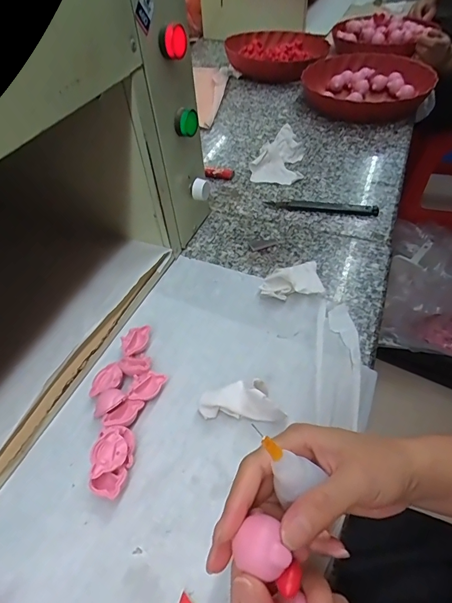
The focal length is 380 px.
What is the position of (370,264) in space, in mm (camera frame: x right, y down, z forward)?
(174, -44, 463)

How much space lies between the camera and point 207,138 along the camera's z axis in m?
0.72

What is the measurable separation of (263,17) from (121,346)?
1.07 meters

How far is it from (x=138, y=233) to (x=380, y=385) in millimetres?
1079

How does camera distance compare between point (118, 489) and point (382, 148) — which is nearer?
point (118, 489)

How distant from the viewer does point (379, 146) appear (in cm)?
66.8

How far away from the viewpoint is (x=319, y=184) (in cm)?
59.7

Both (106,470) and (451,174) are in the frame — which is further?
(451,174)

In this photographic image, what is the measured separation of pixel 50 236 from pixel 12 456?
0.30m

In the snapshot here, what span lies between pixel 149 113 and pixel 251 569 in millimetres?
368

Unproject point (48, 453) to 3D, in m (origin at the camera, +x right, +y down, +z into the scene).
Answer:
(-0.152, 0.130, 0.328)

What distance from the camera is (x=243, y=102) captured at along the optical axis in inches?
32.43

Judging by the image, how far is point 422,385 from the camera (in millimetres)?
1221

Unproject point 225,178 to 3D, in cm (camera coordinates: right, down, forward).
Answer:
(-0.1, -19.7, 61.5)

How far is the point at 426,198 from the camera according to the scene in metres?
2.14

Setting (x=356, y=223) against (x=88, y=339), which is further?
(x=356, y=223)

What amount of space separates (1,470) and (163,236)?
28.2 cm

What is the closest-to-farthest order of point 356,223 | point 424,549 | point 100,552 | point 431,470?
point 431,470
point 100,552
point 424,549
point 356,223

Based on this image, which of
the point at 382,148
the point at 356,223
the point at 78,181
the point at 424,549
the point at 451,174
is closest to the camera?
the point at 424,549

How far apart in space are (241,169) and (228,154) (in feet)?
0.18

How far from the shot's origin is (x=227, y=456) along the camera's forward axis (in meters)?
0.32

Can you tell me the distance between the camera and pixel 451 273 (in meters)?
1.22

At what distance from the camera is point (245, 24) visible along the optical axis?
3.562ft
